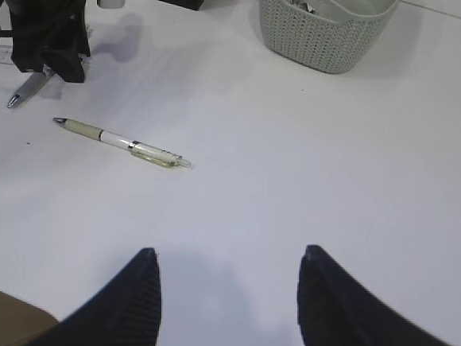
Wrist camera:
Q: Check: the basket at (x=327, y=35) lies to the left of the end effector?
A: no
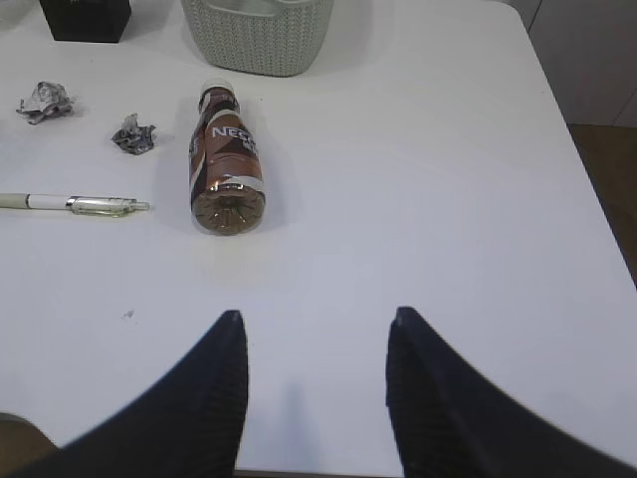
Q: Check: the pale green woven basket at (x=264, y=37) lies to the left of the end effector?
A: yes
